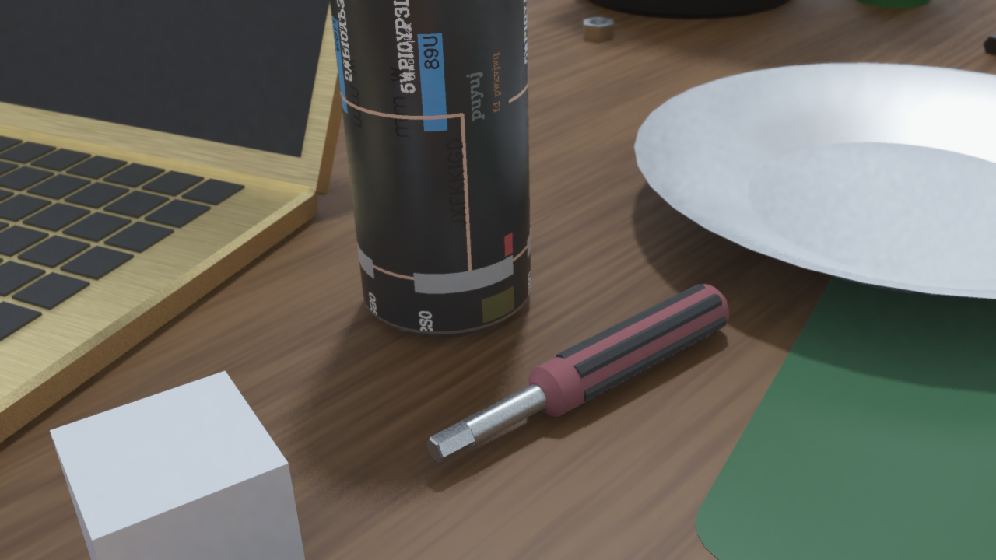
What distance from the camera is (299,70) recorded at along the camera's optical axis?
37.5cm

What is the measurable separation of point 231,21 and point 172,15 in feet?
0.096

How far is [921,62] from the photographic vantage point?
0.506 m

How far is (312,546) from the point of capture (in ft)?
0.762

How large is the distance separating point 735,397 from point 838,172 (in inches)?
5.87

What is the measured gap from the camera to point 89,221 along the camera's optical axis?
1.150 ft

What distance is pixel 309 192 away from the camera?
370 mm

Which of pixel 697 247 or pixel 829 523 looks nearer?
pixel 829 523

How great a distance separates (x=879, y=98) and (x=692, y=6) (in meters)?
0.176

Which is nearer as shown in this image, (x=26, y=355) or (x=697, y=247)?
(x=26, y=355)

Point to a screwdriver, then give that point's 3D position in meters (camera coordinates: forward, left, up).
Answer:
(595, 366), at (0.267, -0.026, -0.023)

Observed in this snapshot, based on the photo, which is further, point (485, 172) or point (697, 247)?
point (697, 247)

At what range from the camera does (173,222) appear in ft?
1.142

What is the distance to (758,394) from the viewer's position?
276 mm

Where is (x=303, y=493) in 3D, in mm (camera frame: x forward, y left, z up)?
(248, 48, -52)

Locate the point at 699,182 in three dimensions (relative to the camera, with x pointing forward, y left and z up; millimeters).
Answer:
(365, -73, 35)

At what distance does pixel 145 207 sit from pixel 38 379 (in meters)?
0.100

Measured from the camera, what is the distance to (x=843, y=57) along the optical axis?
516 mm
